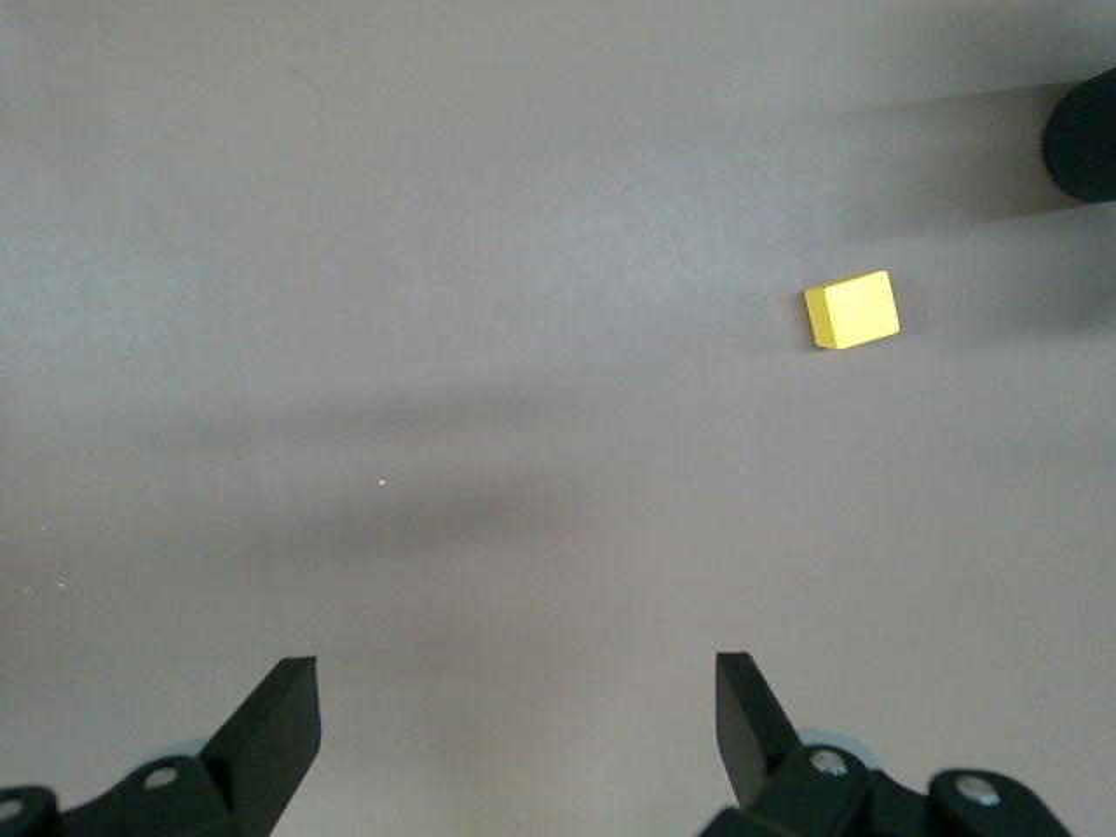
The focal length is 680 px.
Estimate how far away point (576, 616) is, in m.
0.603
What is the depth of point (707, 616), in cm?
60.1
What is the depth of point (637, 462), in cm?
58.2
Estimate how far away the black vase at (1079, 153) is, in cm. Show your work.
Actual size ≈ 8.2 cm
Opposite edges: (1079, 86), (1079, 197)
Size in the image = 197 - 86 = 111 px
Depth = focal length × actual size / size in the image = 680 × 8.2 / 111 = 50.2 cm
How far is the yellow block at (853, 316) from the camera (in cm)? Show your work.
Actual size ≈ 5.0 cm
Opposite edges: (845, 279), (860, 342)
Size in the image = √((860 - 845)² + (342 - 279)²) = 65 px
Depth = focal length × actual size / size in the image = 680 × 5.0 / 65 = 52.3 cm
